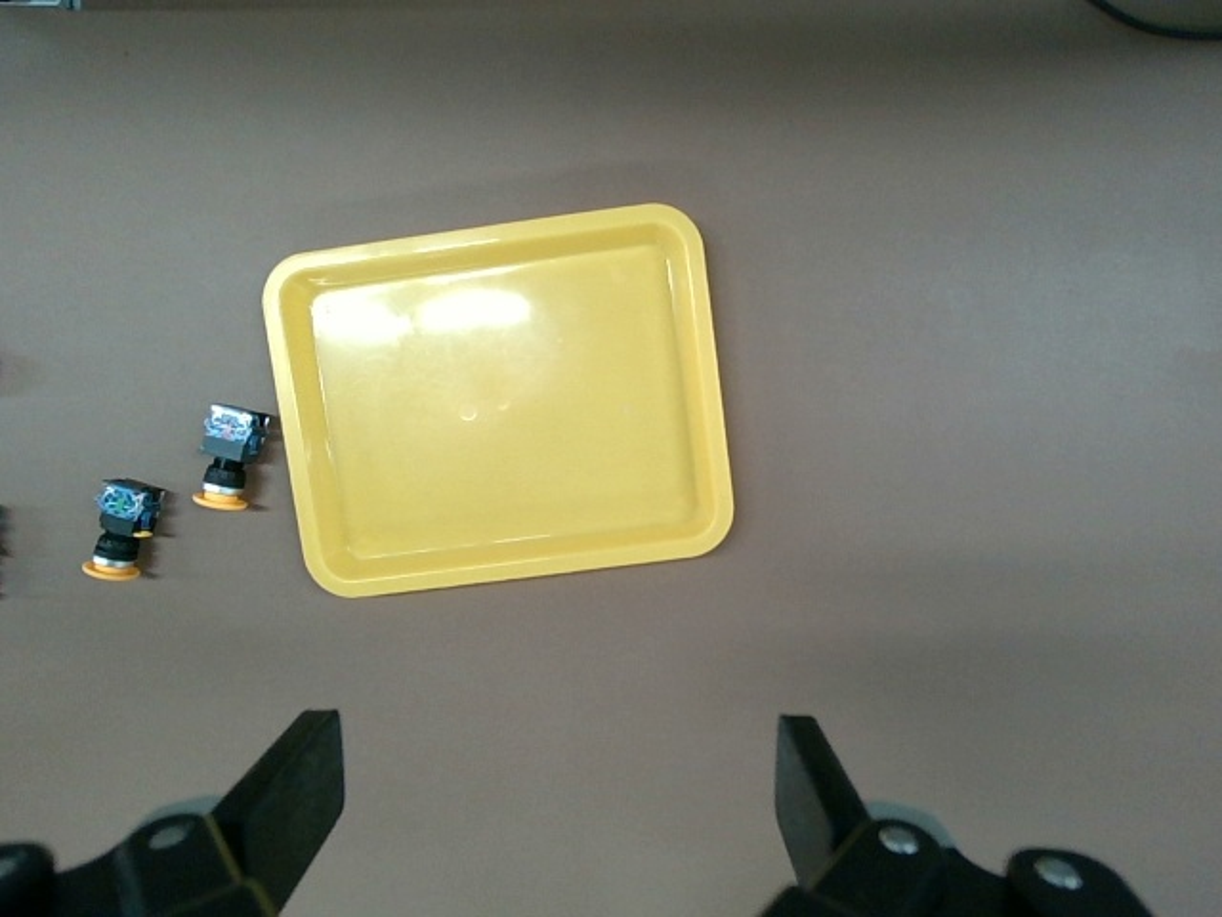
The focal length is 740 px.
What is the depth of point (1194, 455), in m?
0.568
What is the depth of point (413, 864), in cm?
61.6
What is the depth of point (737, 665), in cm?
59.4
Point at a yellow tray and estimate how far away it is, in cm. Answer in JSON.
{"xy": [499, 392], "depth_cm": 58.4}
